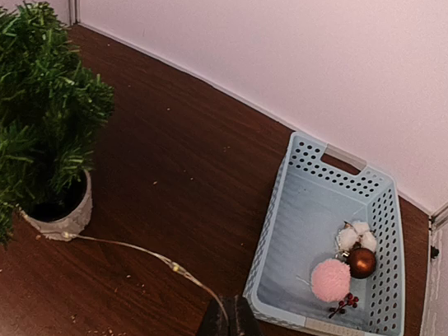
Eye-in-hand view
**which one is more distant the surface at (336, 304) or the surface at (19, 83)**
the surface at (336, 304)

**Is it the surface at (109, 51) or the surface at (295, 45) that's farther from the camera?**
the surface at (109, 51)

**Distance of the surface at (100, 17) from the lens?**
about 692 mm

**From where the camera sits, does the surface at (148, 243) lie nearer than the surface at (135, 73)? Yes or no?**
yes

